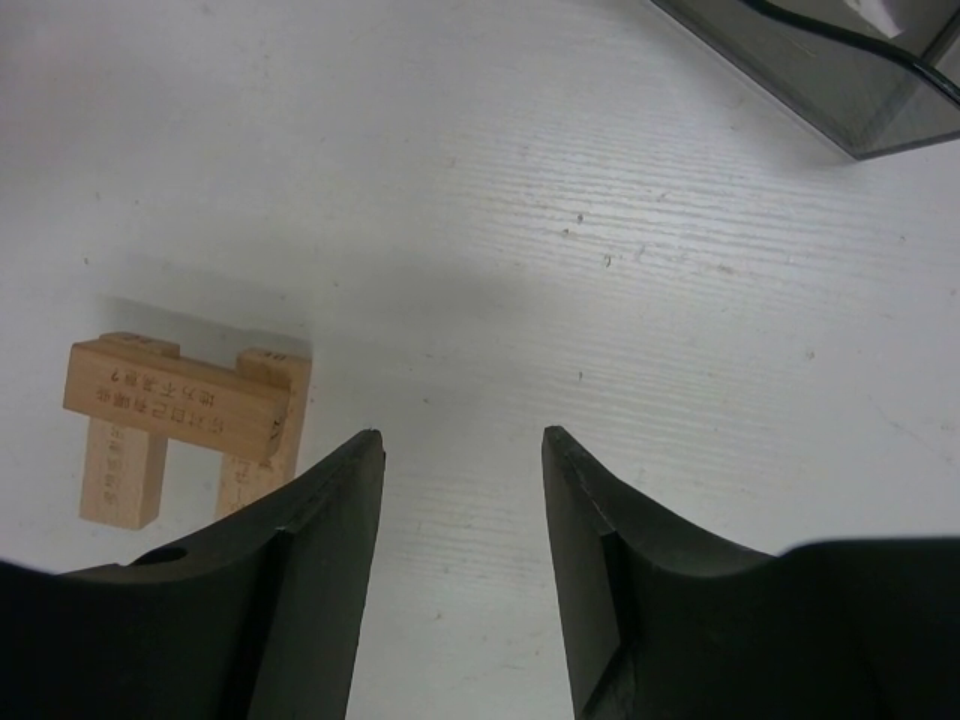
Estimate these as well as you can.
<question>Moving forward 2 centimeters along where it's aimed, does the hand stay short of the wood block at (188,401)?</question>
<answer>Yes.</answer>
